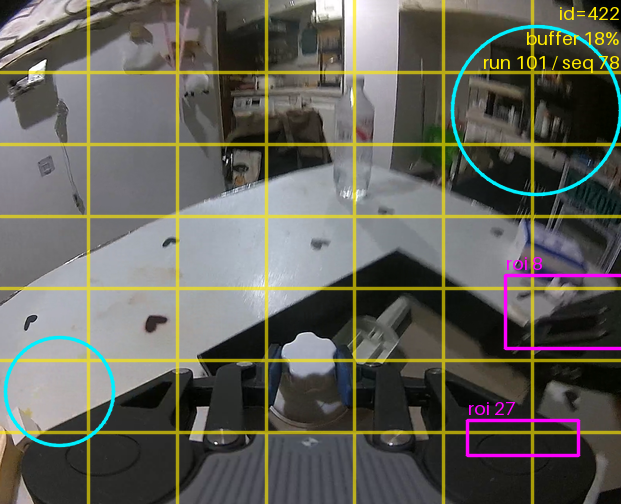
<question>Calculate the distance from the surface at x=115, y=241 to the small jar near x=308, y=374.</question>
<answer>roughly 44.7 cm</answer>
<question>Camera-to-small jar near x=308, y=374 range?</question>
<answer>Maybe 12.1 cm.</answer>
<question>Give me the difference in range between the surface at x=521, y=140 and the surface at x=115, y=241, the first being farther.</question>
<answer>Looks like 69.7 cm.</answer>
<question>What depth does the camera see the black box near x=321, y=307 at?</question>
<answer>Somewhere near 22.3 cm.</answer>
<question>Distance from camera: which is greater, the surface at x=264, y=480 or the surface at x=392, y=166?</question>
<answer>The surface at x=392, y=166 is the farther one.</answer>
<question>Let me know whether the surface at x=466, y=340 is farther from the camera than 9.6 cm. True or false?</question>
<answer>True</answer>
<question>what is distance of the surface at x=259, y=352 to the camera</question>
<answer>19.6 cm or so.</answer>
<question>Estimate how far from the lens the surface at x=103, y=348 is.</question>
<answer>Somewhere near 23.6 cm.</answer>
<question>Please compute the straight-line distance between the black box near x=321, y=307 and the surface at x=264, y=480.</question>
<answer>I'd say 18.1 cm.</answer>
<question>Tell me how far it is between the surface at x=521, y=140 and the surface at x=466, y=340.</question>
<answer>Roughly 144.1 cm in a straight line.</answer>
